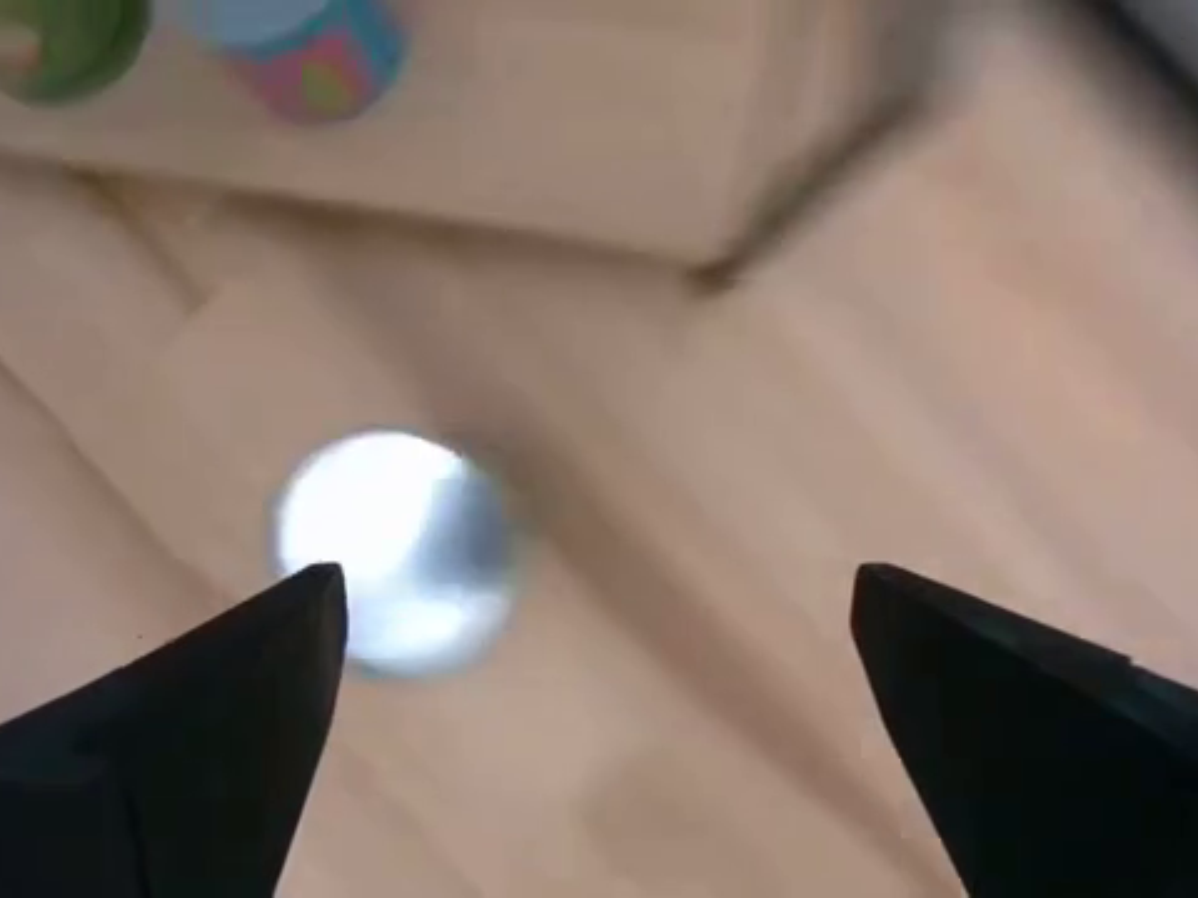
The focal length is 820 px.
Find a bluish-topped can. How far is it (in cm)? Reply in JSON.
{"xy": [310, 51], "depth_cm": 23.0}
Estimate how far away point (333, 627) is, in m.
0.10
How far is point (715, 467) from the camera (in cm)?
30.5
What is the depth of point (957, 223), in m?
0.30
